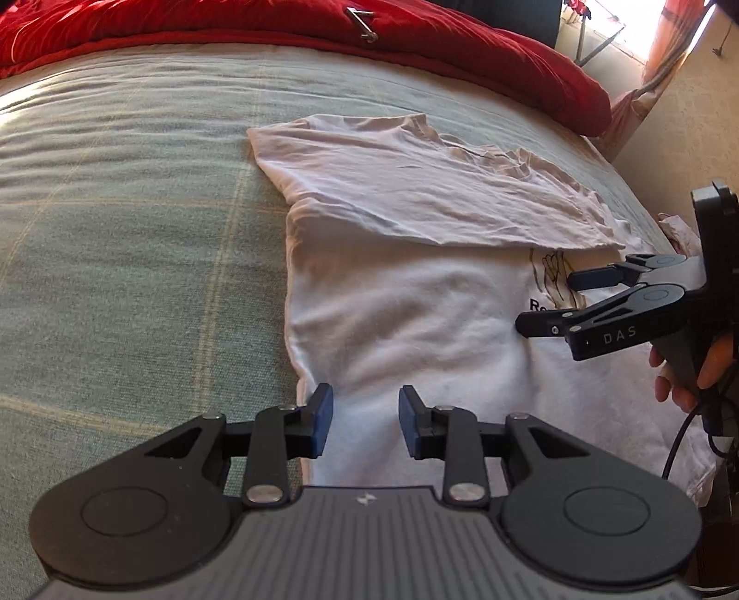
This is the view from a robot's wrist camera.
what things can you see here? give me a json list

["white shirt", "checked bedspread", "red padded bedding", "black handheld gripper", "fingers of a hand", "curtain"]

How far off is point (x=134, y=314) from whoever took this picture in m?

0.152 m

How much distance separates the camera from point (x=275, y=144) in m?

0.263 m

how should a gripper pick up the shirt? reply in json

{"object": "shirt", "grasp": "pinch a loose edge of the fabric", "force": "gentle", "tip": "lift slowly and avoid catching the bedspread underneath"}

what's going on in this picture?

a pale shirt lies partly folded on a bed while grippers are held over it, one of them by a hand at the right.

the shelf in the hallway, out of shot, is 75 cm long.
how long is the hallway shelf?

the hallway shelf is 75 cm long.

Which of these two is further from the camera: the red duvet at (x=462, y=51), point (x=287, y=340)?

the red duvet at (x=462, y=51)

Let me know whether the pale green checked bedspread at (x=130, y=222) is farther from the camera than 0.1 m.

yep

